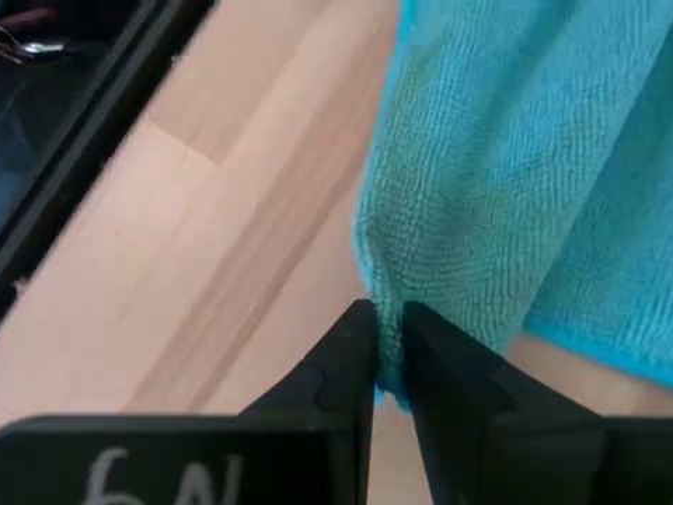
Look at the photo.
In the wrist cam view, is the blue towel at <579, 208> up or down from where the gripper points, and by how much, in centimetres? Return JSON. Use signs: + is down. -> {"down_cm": -2.7}
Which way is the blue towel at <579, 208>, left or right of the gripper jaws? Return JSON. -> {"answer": "right"}
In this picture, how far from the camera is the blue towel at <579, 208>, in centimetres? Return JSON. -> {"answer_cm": 11.3}
